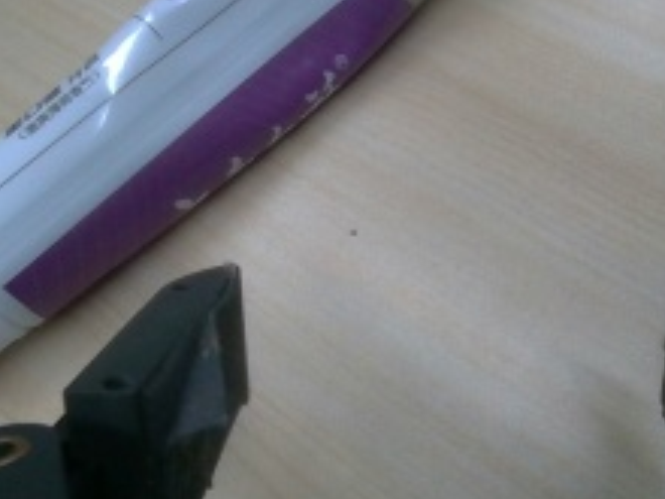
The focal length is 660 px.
Is the spot at (454, 28) less than 10 centimeters away from where the picture was taken? Return a boolean.
false
Please tell me the depth of the spot at (279, 437) as seen from the camera.
I'd say 12.8 centimeters.
Work out how far the spot at (639, 437) is from the spot at (606, 234).
About 4.2 centimeters apart.
Give me the range from the camera to the spot at (636, 55).
Its depth is about 15.2 centimeters.
does the spot at (639, 437) sit closer to the lens than the spot at (246, 155) does
Return a boolean.
true
For this image, determine the depth of the spot at (467, 179).
Approximately 14.5 centimeters.
